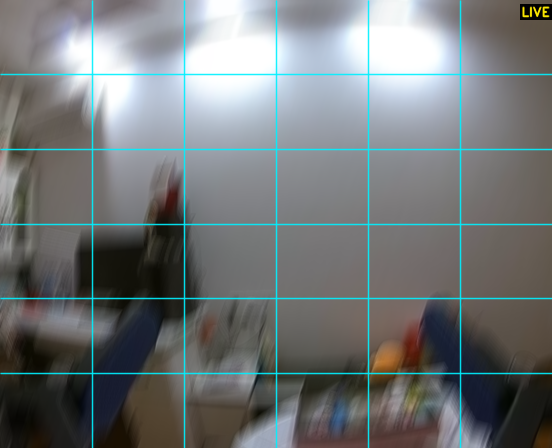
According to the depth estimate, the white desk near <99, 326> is 4.6 feet from the camera.
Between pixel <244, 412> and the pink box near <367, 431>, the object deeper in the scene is pixel <244, 412>.
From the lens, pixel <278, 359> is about 5.4 feet away.
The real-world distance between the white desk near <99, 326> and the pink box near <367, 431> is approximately 4.7 feet.
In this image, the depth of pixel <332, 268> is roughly 5.4 feet.
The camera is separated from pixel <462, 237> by 5.2 feet.
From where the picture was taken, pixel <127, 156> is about 6.1 feet away.
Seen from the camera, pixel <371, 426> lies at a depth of 1.5 feet.
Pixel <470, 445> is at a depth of 1.3 feet.
